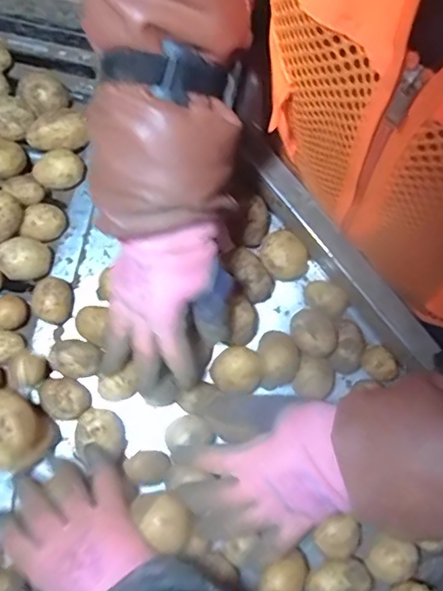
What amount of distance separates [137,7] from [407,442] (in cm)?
31.7

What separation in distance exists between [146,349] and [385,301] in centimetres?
21.7

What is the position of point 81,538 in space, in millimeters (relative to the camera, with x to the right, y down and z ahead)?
(-109, 189, 417)

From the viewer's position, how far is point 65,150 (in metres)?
0.527

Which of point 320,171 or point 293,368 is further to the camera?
point 293,368

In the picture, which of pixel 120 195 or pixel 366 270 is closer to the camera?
pixel 120 195

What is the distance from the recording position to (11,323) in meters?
0.508

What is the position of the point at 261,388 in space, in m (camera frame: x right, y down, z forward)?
(0.040, 0.091, 0.526)

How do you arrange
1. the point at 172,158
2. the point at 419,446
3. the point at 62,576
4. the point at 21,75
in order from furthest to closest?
the point at 21,75
the point at 62,576
the point at 172,158
the point at 419,446

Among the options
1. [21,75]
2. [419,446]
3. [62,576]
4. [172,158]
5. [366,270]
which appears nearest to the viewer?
[419,446]

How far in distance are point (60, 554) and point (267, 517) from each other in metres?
0.166

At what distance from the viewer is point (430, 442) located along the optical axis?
336mm

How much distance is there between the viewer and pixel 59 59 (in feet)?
1.917

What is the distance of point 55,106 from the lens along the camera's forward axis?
541mm

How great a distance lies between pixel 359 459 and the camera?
13.97 inches

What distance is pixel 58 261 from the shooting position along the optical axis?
0.541 m

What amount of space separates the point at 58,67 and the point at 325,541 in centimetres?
54.7

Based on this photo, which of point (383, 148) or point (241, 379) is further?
point (241, 379)

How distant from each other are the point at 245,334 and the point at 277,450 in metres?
0.129

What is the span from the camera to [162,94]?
352 millimetres

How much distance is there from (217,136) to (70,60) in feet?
0.988

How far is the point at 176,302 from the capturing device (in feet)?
1.322

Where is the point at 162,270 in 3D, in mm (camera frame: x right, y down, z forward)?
(-44, -19, 399)
